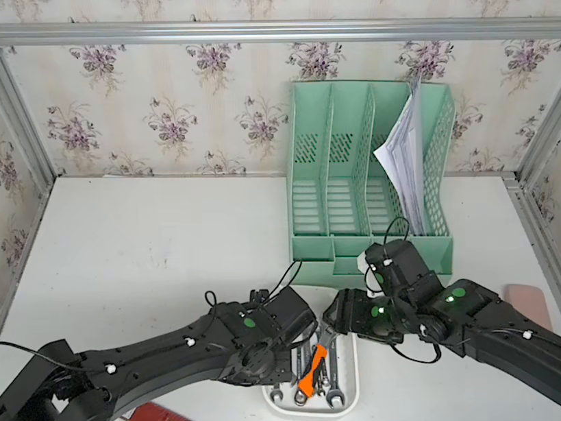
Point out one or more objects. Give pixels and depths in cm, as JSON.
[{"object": "white paper sheets", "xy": [400, 150], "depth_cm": 90.9}, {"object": "aluminium frame horizontal bar", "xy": [73, 27], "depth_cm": 97.4}]
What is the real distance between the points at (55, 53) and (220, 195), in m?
0.48
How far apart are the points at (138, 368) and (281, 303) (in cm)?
23.7
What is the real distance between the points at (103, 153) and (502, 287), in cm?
95.2
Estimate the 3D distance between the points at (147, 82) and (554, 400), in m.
0.92
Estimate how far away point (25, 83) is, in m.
1.07
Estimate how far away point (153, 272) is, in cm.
107.0
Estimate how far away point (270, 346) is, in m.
0.62
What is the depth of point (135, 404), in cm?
49.1
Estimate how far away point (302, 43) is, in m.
1.03
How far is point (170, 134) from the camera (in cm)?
118.5
